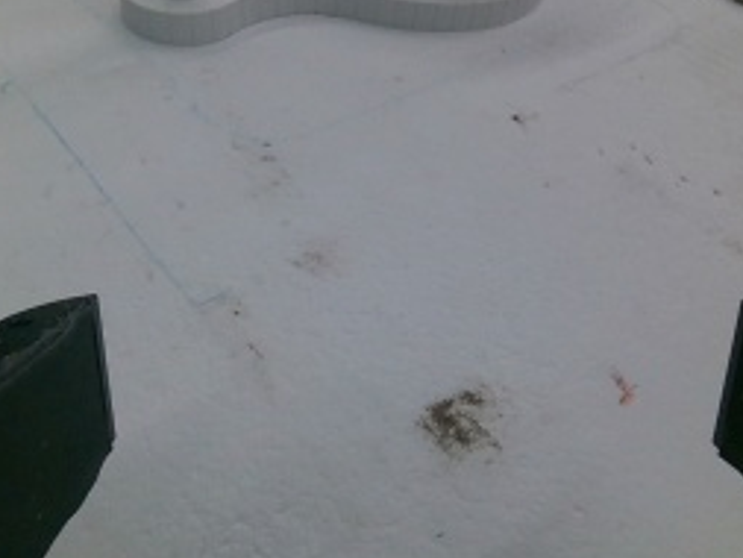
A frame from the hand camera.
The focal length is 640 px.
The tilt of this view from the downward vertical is 41°.
